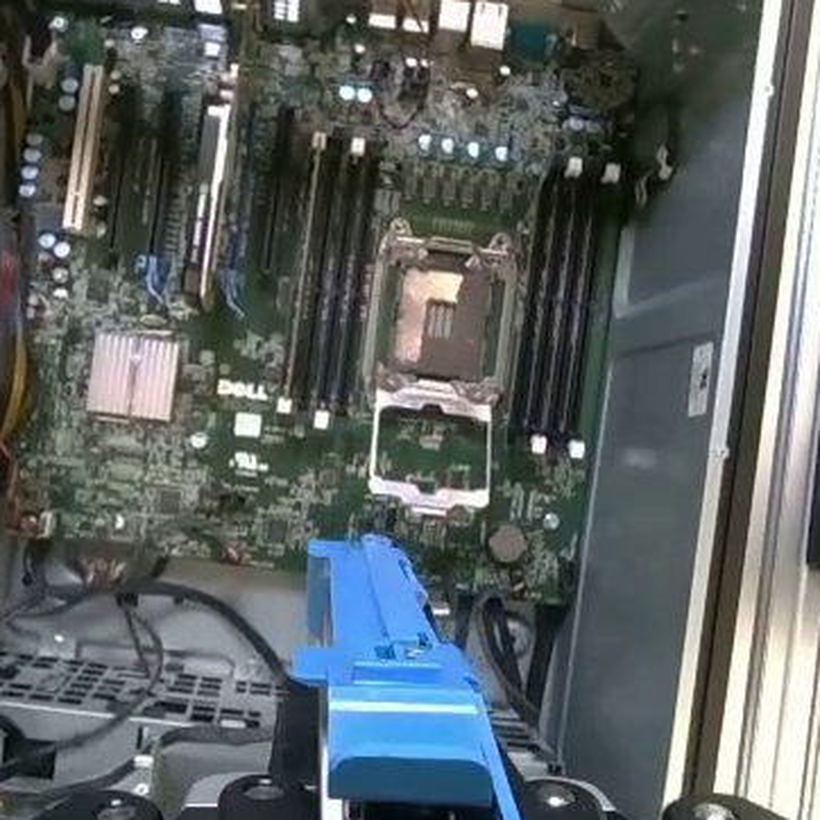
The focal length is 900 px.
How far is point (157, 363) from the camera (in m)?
0.470
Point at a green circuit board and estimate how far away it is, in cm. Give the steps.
Pixel: (241, 470)
Edge pixels: (279, 567), (337, 40)
Size in pixels = sqrt((337 - 279)^2 + (567 - 40)^2) = 530 px
Real size: about 28.3 cm
Depth = focal length * real size / size in pixels = 900 * 28.3 / 530 = 48.1 cm
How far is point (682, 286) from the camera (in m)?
0.405
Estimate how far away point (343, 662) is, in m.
0.139
